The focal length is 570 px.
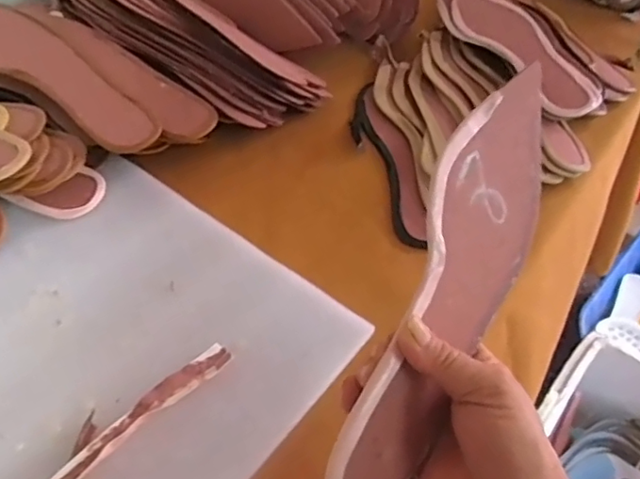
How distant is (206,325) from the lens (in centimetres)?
41.5

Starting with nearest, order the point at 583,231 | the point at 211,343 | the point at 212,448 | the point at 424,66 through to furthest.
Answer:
1. the point at 212,448
2. the point at 211,343
3. the point at 583,231
4. the point at 424,66

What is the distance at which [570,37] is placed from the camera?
0.67 m

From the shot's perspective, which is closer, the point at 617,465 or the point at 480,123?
the point at 480,123

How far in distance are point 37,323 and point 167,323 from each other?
87 mm

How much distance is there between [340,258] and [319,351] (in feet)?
0.32

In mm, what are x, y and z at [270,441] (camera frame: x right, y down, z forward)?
(-30, 127, 367)

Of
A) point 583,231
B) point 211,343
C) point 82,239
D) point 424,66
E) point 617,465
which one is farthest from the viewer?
point 617,465

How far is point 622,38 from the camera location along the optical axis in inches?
29.93

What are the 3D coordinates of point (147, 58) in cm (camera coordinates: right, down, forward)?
(-16.1, -17.2, 55.2)

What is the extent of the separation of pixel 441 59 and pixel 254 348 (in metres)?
0.39

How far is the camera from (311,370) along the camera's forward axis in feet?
1.29

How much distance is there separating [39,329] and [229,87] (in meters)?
0.27

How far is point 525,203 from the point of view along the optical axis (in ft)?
1.05

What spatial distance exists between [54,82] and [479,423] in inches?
18.10

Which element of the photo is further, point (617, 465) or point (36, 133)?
point (617, 465)

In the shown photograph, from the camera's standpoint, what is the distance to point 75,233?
1.512 feet

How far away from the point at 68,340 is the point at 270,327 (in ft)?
0.45

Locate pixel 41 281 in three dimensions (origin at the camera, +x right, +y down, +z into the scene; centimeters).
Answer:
(-20.0, 3.0, 43.5)

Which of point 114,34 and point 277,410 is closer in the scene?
point 277,410

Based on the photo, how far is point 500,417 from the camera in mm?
254

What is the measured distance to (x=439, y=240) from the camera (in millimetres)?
295

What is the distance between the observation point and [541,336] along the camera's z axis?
0.50m
